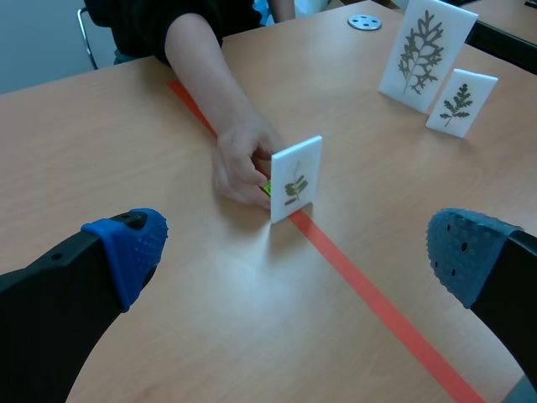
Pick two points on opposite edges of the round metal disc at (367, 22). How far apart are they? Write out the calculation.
Physical size ≈ 7.7 cm
Endpoints: (347, 22), (381, 22)
Size in pixels = 381 - 347 = 34 px
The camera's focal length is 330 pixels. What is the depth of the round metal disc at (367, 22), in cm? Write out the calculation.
Distance from the camera = focal length × physical size / size in pixels = 330 × 7.7 / 34 = 74.7 cm
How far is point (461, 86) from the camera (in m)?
0.444
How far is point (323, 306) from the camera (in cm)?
31.7
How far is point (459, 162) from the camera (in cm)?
45.7
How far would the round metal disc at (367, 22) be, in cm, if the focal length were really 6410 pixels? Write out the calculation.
Distance from the camera = focal length × physical size / size in pixels = 6410 × 7.7 / 34 = 1451.7 cm
